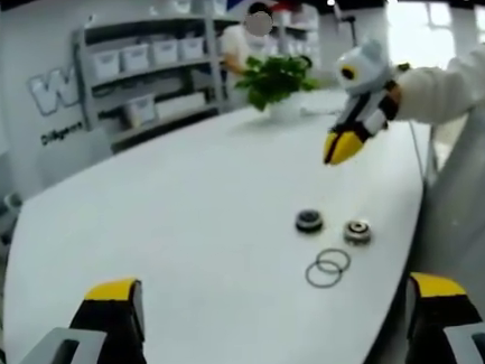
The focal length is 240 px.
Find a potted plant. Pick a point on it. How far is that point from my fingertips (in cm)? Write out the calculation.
Where the fingertips would meet: pixel (276, 281), depth ≈ 11.6 cm
Potted plant: pixel (277, 80), depth ≈ 91.0 cm
Forward = object depth − fingertip depth = 91.0 − 11.6 = 79.4 cm
Right of the fingertips ≈ 2.5 cm
Down from the fingertips ≈ -42.1 cm
Straight-line distance = √(forward² + right² + down²) = √(79.4² + 2.5² + (-42.1)²) = 89.9 cm
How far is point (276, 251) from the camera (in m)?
0.313
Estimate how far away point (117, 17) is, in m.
1.964
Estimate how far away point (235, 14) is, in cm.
317.0
